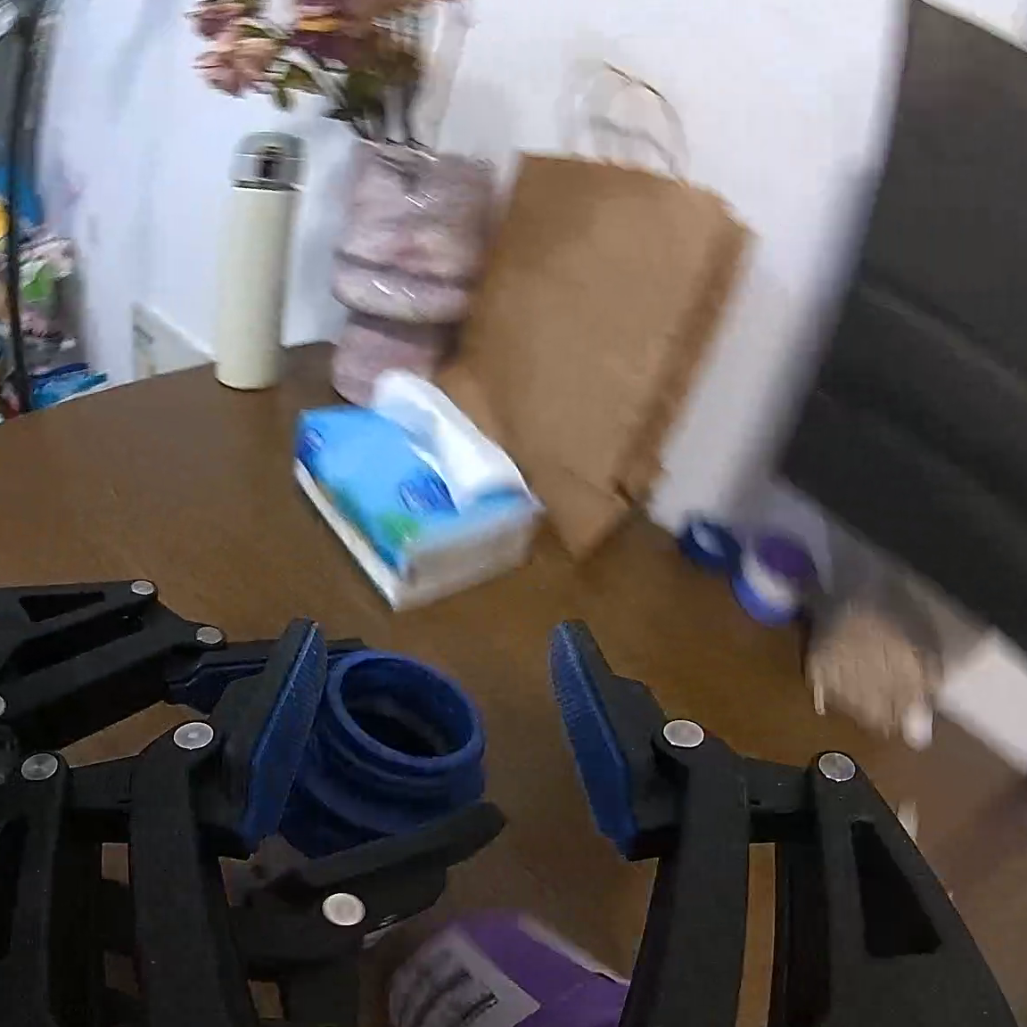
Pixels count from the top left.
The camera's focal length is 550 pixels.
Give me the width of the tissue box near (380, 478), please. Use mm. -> 101 millimeters
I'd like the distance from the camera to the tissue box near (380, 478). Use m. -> 0.306 meters
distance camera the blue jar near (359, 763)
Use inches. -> 4.1 inches
